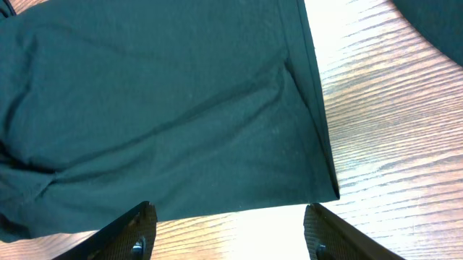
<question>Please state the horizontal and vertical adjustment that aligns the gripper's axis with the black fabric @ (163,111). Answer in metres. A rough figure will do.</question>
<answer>The gripper should go 0.09 m to the left and 0.03 m down.</answer>
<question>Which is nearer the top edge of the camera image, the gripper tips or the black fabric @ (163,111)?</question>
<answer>The black fabric @ (163,111) is nearer the top of the camera image than the gripper tips.</answer>
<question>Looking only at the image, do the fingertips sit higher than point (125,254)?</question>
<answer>Yes.</answer>
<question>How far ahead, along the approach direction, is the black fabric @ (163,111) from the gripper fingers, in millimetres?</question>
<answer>211 mm from the fingertips.</answer>
